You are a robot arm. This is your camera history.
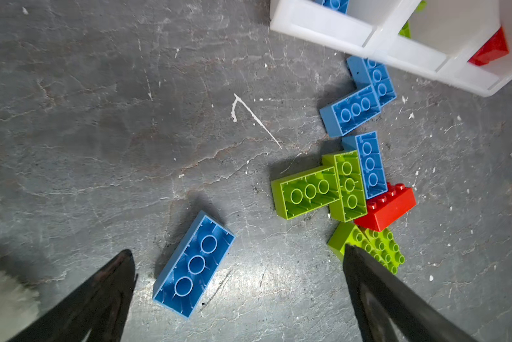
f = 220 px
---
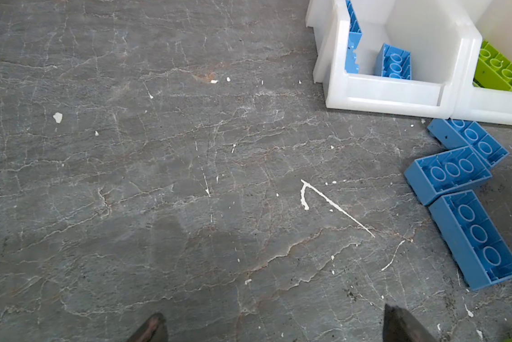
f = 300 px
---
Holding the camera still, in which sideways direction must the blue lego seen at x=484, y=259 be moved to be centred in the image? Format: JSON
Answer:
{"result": "left"}
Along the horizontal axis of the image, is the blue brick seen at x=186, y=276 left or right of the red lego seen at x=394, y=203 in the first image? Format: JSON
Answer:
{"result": "left"}
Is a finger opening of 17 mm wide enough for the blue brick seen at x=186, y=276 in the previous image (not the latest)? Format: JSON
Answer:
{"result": false}
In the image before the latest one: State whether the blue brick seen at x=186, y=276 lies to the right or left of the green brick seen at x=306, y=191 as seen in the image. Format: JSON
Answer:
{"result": "left"}
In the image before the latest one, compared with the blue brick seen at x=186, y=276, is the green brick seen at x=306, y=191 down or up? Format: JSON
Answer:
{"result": "up"}
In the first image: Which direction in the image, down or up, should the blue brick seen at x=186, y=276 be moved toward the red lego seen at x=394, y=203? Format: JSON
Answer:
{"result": "up"}
